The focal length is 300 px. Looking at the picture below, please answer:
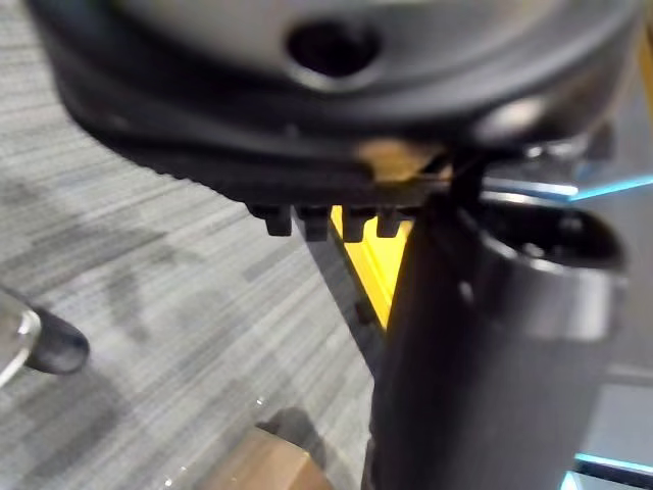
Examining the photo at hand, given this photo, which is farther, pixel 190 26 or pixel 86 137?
pixel 86 137

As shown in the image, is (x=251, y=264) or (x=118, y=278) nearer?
(x=118, y=278)

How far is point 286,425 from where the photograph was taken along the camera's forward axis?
76.3cm

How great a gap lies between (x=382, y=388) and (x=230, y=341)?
68.1 centimetres

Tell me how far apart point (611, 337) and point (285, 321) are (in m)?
0.783

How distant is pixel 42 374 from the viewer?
0.470m

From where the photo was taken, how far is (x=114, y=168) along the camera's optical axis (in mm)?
572

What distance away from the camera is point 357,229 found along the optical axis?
119 mm

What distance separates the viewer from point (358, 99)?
4.7 centimetres

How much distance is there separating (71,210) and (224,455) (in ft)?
1.708

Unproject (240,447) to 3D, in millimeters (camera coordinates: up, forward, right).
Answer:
(-351, 580, -189)

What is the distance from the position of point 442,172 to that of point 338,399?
93.8 centimetres

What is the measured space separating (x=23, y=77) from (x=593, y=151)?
78.4 centimetres

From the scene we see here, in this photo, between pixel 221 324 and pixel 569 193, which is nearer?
pixel 569 193

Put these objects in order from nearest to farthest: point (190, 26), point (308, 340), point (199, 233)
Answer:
point (190, 26)
point (199, 233)
point (308, 340)

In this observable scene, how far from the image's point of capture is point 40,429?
0.458m

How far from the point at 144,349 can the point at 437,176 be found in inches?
25.93

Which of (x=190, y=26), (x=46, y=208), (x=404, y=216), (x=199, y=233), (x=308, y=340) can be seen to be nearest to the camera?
(x=190, y=26)

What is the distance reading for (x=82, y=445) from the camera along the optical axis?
0.490 m

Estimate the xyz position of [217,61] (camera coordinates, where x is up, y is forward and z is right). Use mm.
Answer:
(29, 44, -18)

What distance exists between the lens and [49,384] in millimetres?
473

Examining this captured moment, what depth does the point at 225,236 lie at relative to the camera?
70.7cm

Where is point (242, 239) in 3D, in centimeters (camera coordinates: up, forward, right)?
(5.5, 73.5, -23.6)
